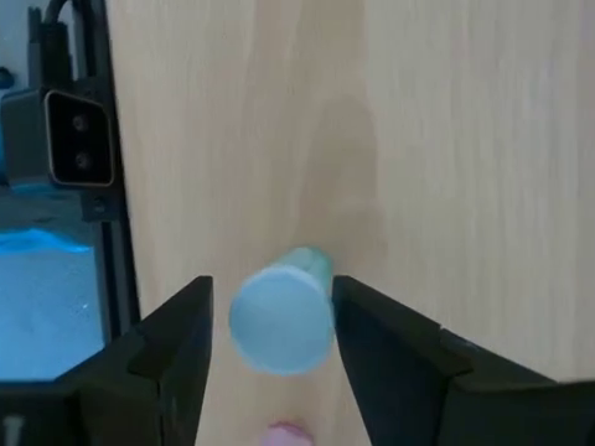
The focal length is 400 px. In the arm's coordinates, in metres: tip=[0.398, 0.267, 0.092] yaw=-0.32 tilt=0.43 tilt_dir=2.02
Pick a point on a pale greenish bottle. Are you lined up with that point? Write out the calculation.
Pale greenish bottle: at (279, 321)
Where the gripper would land: (278, 288)
Error right in the image ~ 0.005 m
Error up in the image ~ -0.002 m
Image right, in the arm's axes = (cos(yaw), sin(yaw)) = (cos(-0.32), sin(-0.32)) = (0.949, -0.315)
Image up, in the arm's axes = (-sin(yaw), cos(yaw)) = (0.315, 0.949)
Move = error right * image right + error up * image up = 0.005 * (0.949, -0.315) + (-0.002) * (0.315, 0.949) = (0.004, -0.003) m
Target = tip + move = (0.398, 0.267) + (0.004, -0.003) = (0.402, 0.264) m
Length of the move = sqrt(0.004**2 + (-0.003)**2) = 0.005 m
Lined up (within 0.02 m)? 0.005 < 0.02, so yes
